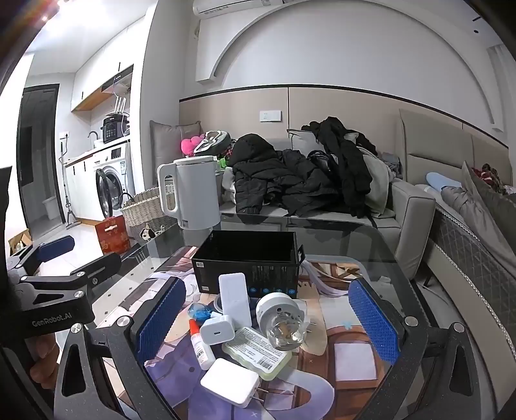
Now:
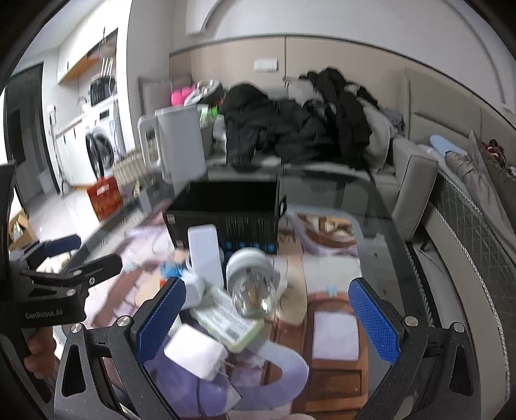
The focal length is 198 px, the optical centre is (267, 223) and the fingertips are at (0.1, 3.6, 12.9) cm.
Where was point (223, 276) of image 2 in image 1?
[251, 317]
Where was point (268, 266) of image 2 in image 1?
[295, 306]
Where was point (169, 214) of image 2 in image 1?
[198, 261]
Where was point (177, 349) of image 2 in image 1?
[211, 379]
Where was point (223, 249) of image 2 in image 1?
[249, 294]
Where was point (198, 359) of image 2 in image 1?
[234, 387]
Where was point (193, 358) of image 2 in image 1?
[229, 386]
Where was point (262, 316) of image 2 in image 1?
[291, 348]
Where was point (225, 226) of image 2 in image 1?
[252, 272]
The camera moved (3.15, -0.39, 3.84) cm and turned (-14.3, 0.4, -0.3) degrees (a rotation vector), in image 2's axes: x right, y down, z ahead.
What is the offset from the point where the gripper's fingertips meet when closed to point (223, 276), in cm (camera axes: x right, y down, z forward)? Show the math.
Match in image 1: (251, 317)
Lens distortion: small
Corrected for the turn = (251, 317) rotated by (14.3, -0.4, 0.3) degrees = (251, 262)
Shift in x = 251 − 223 = 28 px
Pixels from centre = 251 − 267 = -16 px
Depth = (focal length × move right − pixels from centre × move ahead) ÷ shift = (198 × 3.15 − (-16) × 3.84) ÷ 28 = (623.7 − (-61.44)) ÷ 28 = 685.14 ÷ 28 = 24.5 cm
Right of the camera ≈ -5.6 cm
Down from the camera ≈ 6.8 cm
Offset = (right, down, depth) − fingertips = (-5.6, 6.8, 24.5) − (0.1, 3.6, 12.9) = (-5.7, 3.2, 11.6) cm
Would the fingertips close on that exact spot? no
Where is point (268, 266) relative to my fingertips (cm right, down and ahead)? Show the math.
Match in image 1: (295, 306)
Lens distortion: too large to triangulate
Estimated depth ≈ 20.8 cm
Right of the camera = (x − centre x) × depth ÷ focal length = (268 − 267) × 20.8 ÷ 198 = 0.1 cm
Down from the camera = (y − centre y) × depth ÷ focal length = (266 − 223) × 20.8 ÷ 198 = 4.5 cm
Offset = (right, down, depth) − fingertips = (0.1, 4.5, 20.8) − (0.1, 3.6, 12.9) = (0.0, 0.9, 7.9) cm
Would the fingertips close on that exact spot? no
